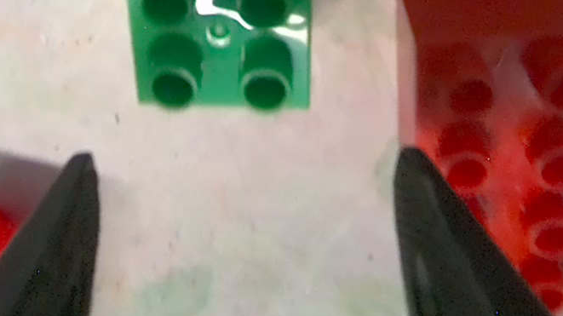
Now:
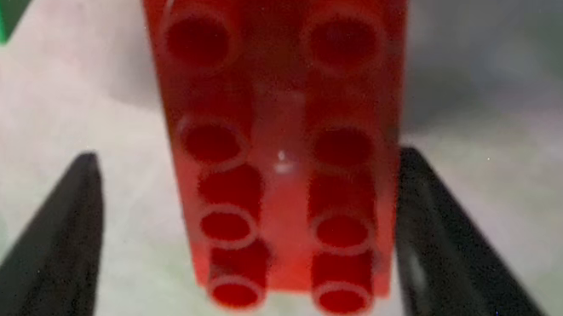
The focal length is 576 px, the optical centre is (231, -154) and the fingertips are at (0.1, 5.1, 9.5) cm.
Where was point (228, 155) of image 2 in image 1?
[479, 182]
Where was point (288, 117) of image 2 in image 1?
[517, 151]
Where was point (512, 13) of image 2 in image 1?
out of view
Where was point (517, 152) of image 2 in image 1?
out of view
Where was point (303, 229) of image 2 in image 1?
[526, 239]
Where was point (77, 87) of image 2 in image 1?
[298, 147]
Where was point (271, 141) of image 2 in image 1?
[505, 170]
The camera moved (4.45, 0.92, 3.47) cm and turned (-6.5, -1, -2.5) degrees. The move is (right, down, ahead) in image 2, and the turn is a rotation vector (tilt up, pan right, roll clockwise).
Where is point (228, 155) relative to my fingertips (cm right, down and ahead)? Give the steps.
Match in image 1: (479, 182)
Lens distortion: small
Corrected for the turn = (479, 182) rotated by (6.5, 1, 2.5) degrees = (464, 111)
Shift in x = 464 - 228 = 236 px
Pixels from centre = 464 - 231 = 233 px
Depth = (focal length * move right - pixels from centre * move ahead) / shift = (576 * 4.45 - 233 * 3.47) / 236 = (2563.2 - 808.51) / 236 = 1754.69 / 236 = 7.4 cm
Right of the camera ~ 0.0 cm
Down from the camera ~ 3.7 cm
Offset = (right, down, depth) - fingertips = (0.0, 3.7, 7.4) - (0.1, 5.1, 9.5) = (-0.1, -1.4, -2.1) cm
Would closing now pinch that exact spot? no
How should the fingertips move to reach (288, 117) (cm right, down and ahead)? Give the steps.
Match in image 1: (517, 151)
Lens distortion: small
Corrected for the turn = (517, 151) rotated by (6.5, 1, 2.5) degrees = (503, 85)
Shift in x = 503 - 288 = 215 px
Pixels from centre = 503 - 231 = 272 px
Depth = (focal length * move right - pixels from centre * move ahead) / shift = (576 * 4.45 - 272 * 3.47) / 215 = (2563.2 - 943.84) / 215 = 1619.36 / 215 = 7.5 cm
Right of the camera ~ 0.7 cm
Down from the camera ~ 3.3 cm
Offset = (right, down, depth) - fingertips = (0.7, 3.3, 7.5) - (0.1, 5.1, 9.5) = (0.6, -1.8, -2.0) cm
Would closing now pinch that exact spot? no
